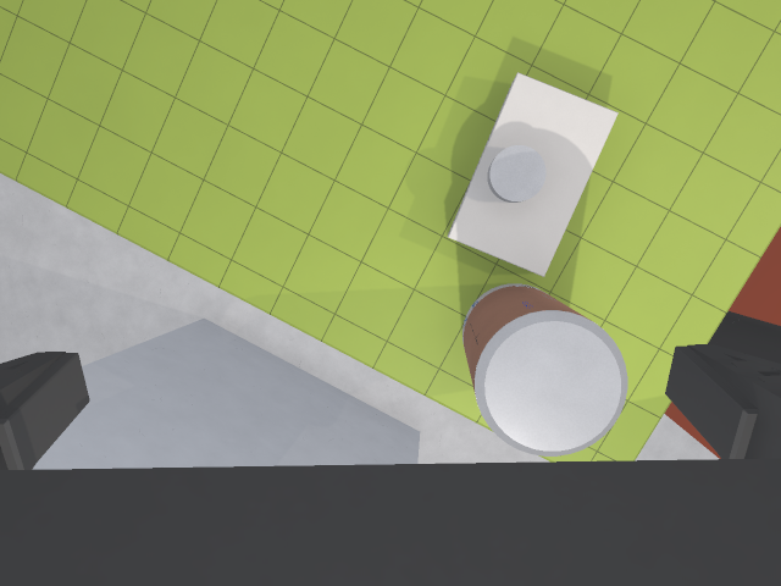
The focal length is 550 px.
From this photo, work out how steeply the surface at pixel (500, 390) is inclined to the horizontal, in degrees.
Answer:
0
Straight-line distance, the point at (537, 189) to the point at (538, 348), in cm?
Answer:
10.9
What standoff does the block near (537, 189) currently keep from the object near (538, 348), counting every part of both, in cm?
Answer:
0.8
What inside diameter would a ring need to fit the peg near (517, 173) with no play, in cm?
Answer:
3.1
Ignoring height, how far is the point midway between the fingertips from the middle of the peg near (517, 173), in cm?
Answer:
7.7
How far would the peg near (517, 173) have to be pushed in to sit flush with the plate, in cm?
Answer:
1.5
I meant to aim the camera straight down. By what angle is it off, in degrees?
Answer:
8
